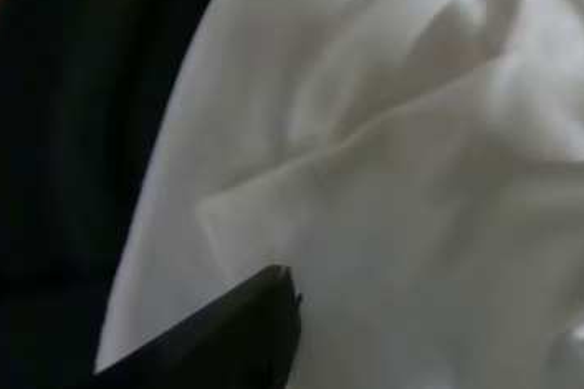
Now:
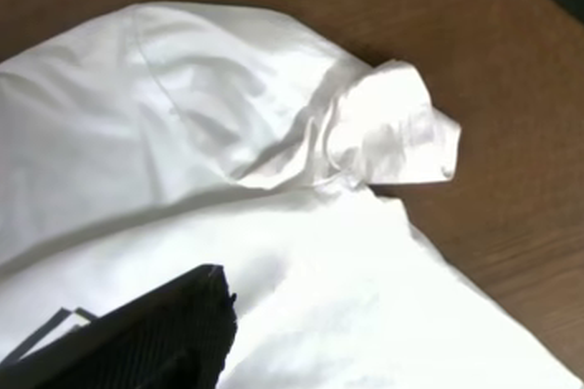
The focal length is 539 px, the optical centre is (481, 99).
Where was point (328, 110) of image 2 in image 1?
out of view
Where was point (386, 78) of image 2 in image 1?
out of view
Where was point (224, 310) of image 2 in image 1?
on the gripper
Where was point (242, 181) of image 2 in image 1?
out of view
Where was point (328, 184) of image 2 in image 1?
out of view
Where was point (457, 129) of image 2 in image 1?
out of view
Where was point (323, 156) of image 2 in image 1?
out of view
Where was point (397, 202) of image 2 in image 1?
out of view
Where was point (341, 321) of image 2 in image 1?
out of view
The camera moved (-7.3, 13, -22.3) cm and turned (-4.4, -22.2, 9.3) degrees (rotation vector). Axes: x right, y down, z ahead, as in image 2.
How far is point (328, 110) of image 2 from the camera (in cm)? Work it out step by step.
Same point in image 1: out of view, so can't triangulate
Depth by eye: about 33.1 cm
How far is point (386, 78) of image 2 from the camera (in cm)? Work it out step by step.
Same point in image 1: out of view, so can't triangulate
Depth by eye: about 32.7 cm
